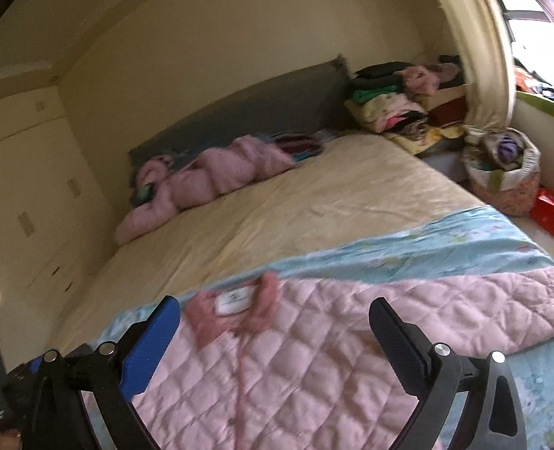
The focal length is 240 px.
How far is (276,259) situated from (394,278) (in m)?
0.334

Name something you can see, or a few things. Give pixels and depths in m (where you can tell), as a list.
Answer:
- red box [553, 213]
- collar [265, 301]: 0.478 m
- full laundry basket [505, 175]

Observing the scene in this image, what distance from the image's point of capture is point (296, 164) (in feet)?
4.352

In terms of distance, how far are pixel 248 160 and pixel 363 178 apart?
2.017 feet

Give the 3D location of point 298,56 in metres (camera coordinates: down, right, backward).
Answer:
(-1.458, 0.184, -1.627)

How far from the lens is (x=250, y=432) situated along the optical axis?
9.68 inches

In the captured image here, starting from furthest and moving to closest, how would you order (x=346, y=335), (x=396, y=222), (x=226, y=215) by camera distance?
1. (x=226, y=215)
2. (x=396, y=222)
3. (x=346, y=335)

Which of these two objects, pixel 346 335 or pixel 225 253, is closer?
pixel 346 335

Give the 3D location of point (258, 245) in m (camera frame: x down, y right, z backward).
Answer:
(0.065, -0.058, -0.752)

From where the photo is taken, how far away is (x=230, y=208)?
1.132 meters

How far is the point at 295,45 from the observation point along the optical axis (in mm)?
1580

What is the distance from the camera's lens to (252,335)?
16.30 inches

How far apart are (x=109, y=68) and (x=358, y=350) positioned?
2.886 metres

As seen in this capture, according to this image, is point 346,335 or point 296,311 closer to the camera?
point 346,335

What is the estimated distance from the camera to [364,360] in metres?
0.288

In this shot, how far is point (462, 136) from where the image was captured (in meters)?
1.077

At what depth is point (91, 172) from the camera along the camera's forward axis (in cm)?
212.6

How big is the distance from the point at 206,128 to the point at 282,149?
852 mm
